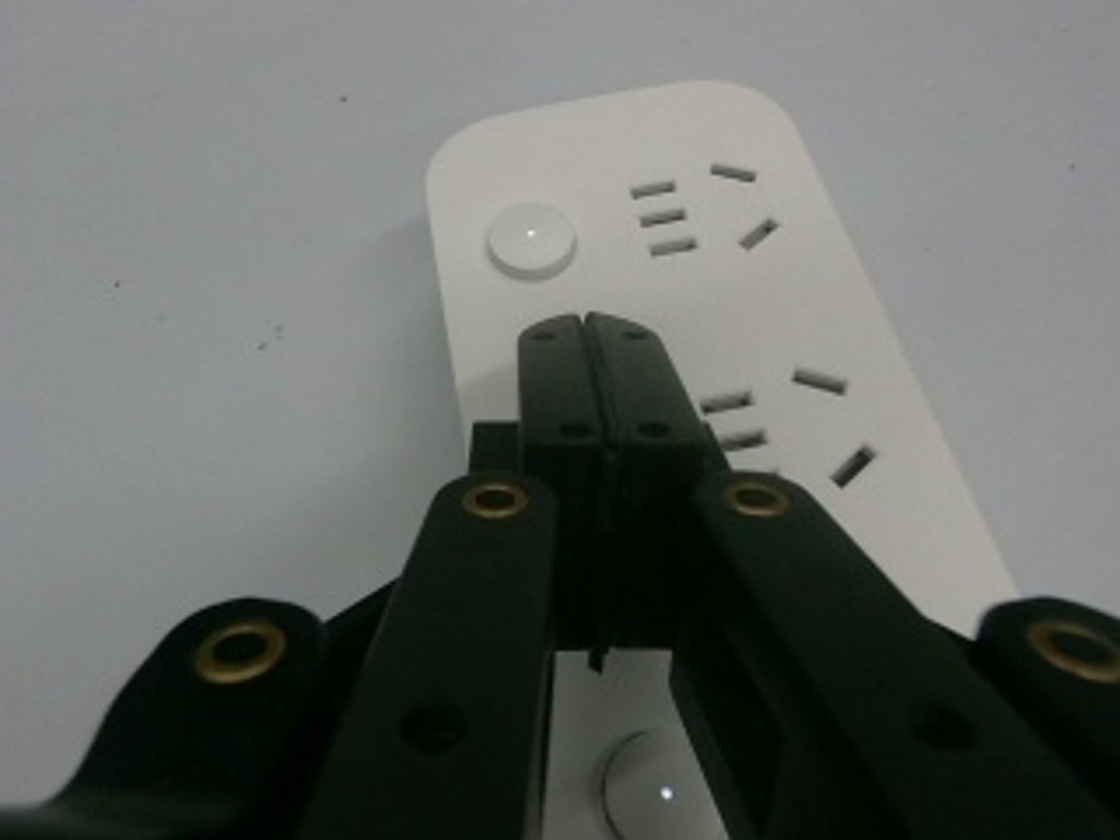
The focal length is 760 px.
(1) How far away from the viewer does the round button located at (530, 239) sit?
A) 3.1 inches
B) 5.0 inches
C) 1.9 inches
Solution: B) 5.0 inches
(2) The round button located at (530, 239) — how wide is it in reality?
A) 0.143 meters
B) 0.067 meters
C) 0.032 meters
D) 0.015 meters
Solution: D) 0.015 meters
